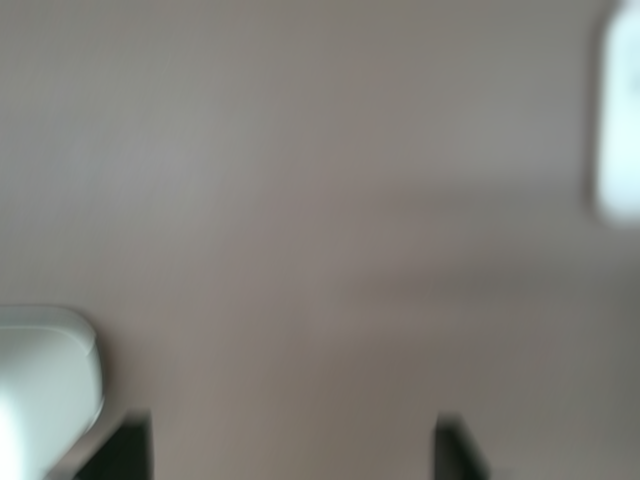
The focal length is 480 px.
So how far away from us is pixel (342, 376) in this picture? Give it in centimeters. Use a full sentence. The distance from the camera to pixel (342, 376) comes out to 54.5 centimeters.
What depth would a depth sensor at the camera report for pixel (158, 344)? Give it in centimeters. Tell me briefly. Pixel (158, 344) has a depth from the camera of 53.2 centimeters.
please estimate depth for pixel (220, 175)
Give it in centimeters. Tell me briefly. The distance between the lens and pixel (220, 175) is 51.1 centimeters.
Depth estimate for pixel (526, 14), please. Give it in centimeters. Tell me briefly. Pixel (526, 14) is at a depth of 50.1 centimeters.
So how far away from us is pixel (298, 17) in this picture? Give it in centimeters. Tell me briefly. The camera is separated from pixel (298, 17) by 49.4 centimeters.
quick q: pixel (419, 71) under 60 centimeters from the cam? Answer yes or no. yes
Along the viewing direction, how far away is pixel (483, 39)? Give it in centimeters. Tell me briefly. The distance from the camera to pixel (483, 39) is 50.3 centimeters.
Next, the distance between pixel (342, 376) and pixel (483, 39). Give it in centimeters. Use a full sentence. The segment joining pixel (342, 376) and pixel (483, 39) has a length of 39.2 centimeters.
